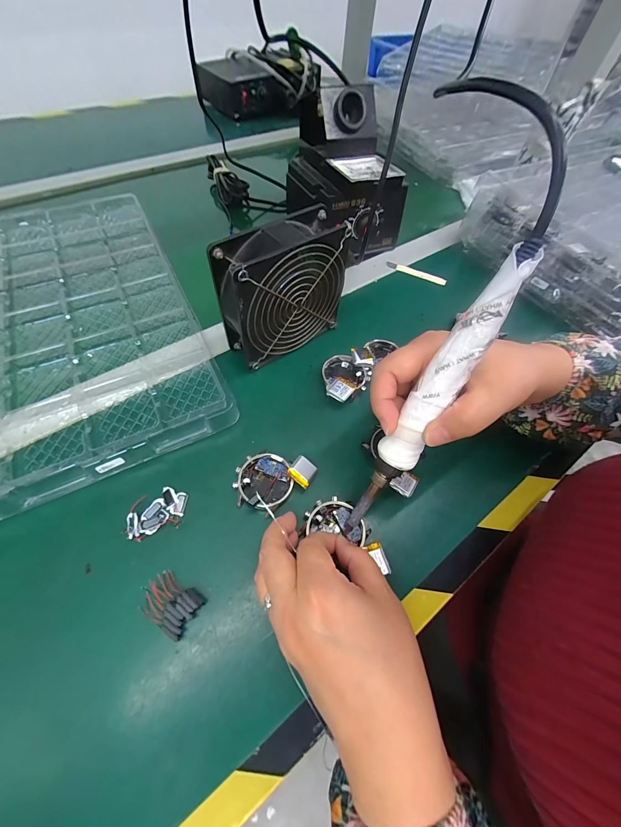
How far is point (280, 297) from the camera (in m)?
0.28
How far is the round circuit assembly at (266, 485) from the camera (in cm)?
26.0
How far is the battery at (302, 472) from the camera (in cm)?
26.2
